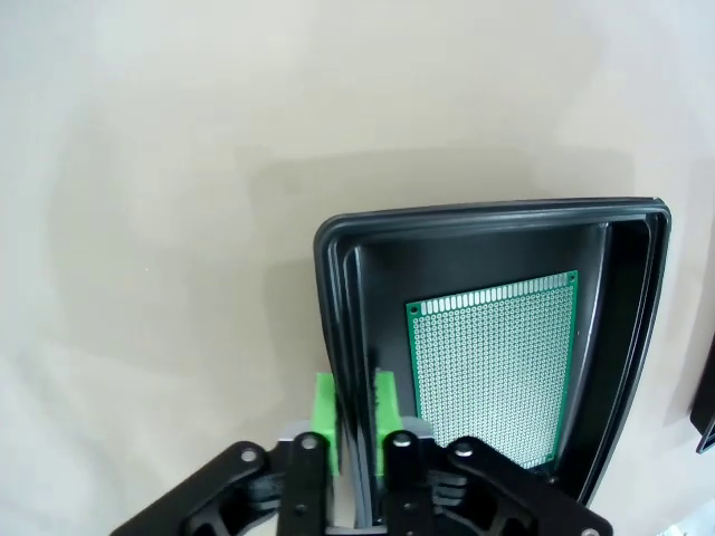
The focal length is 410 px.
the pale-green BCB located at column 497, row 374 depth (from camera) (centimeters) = 17
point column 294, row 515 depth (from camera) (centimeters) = 8
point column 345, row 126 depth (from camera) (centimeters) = 13
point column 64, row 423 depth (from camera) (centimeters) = 16
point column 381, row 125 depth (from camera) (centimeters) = 14
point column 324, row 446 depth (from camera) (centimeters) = 10
